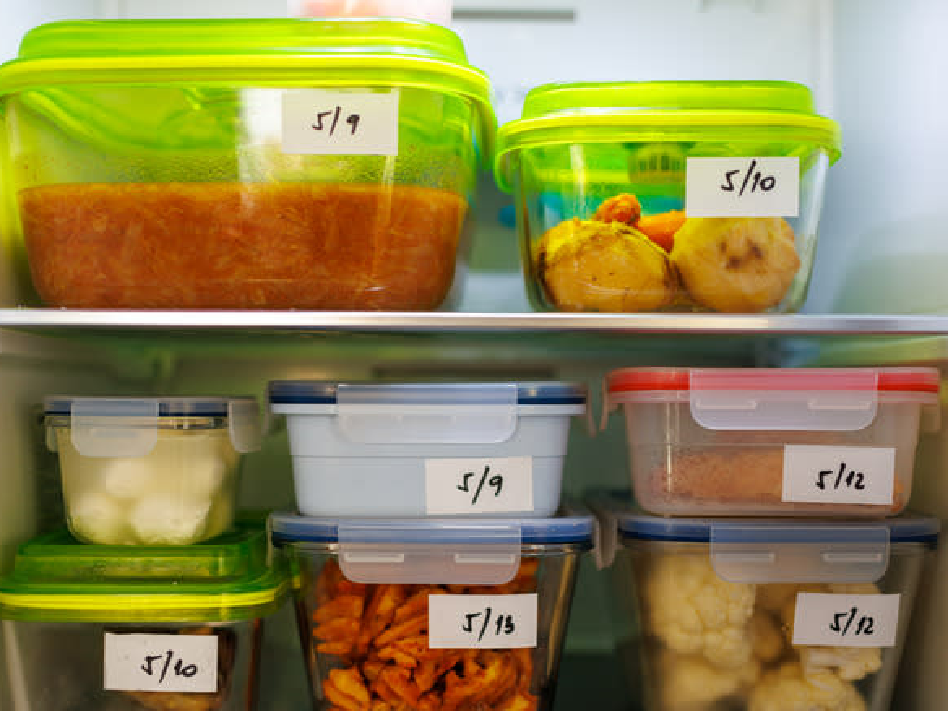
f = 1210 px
[request] how long the green plastic lid at (249,57) is?
[reply] End to end, the green plastic lid at (249,57) spans about 22.6 centimeters.
[request] how long the clear plastic lid at (765,541) is?
[reply] End to end, the clear plastic lid at (765,541) spans about 15.6 centimeters.
[request] how long the plastic food container at (244,161) is?
[reply] End to end, the plastic food container at (244,161) spans about 21.8 centimeters.
